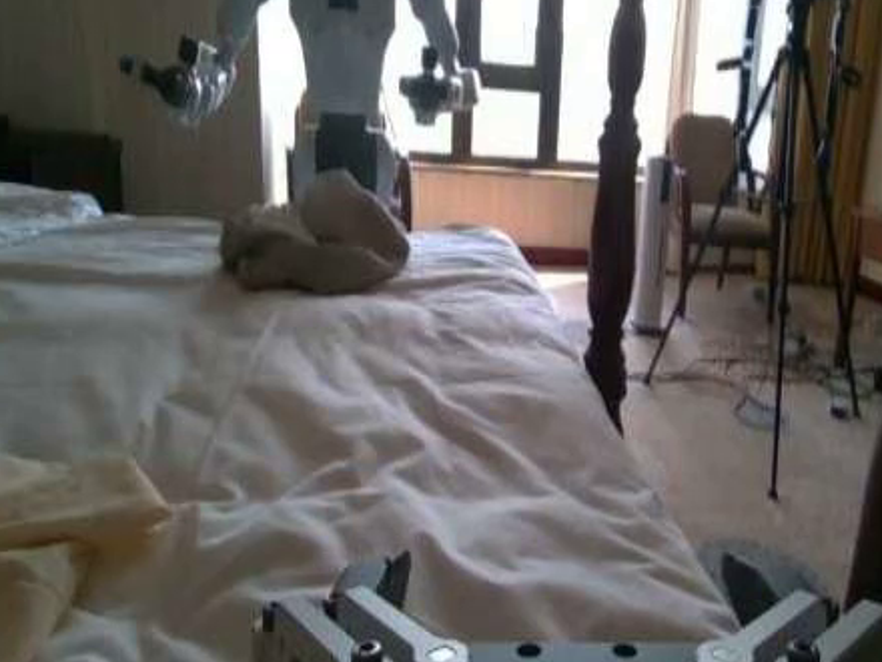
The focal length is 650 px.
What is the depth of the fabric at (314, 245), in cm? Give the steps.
True size ~ 28.8 cm
Edge pixels: (240, 280), (387, 211)
Size in pixels = sqrt((387 - 240)**2 + (280 - 211)**2) = 162 px
Depth = focal length * true size / size in pixels = 650 * 28.8 / 162 = 115.6 cm
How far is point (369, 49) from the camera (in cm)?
176.7
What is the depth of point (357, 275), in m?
1.144
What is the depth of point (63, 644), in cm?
39.9
